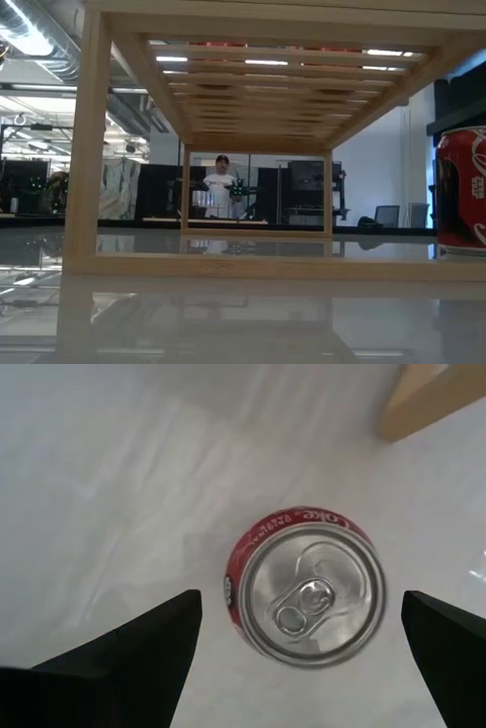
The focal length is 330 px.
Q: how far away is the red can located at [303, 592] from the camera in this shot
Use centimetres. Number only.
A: 12
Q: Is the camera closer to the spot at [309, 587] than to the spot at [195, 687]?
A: yes
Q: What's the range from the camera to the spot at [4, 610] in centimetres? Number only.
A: 24
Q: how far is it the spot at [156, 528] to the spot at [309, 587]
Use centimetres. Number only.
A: 15
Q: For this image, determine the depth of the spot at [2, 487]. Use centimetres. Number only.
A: 24
